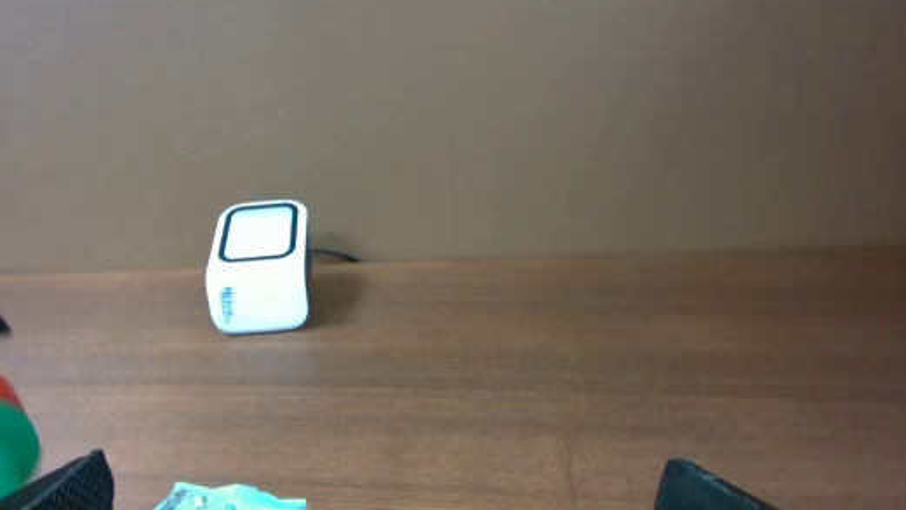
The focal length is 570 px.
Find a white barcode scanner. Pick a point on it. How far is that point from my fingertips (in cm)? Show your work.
Where the fingertips would meet: at (383, 485), depth ~ 9.5 cm
White barcode scanner: at (259, 263), depth ~ 50.8 cm
Ahead = object depth - fingertip depth = 50.8 - 9.5 = 41.3 cm
Right of the fingertips ~ -11.2 cm
Down from the fingertips ~ -4.8 cm
Straight-line distance = sqrt(ahead**2 + right**2 + down**2) = sqrt(41.3**2 + (-11.2)**2 + (-4.8)**2) = 43.1 cm
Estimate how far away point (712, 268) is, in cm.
56.3
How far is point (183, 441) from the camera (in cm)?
39.3
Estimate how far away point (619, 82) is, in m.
0.536
